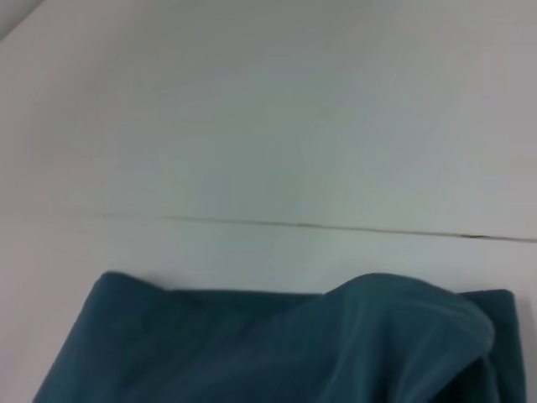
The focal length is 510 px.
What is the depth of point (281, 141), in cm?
43.0
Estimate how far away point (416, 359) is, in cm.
21.7
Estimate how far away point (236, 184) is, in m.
0.407
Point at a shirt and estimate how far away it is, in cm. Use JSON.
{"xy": [277, 353], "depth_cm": 26.8}
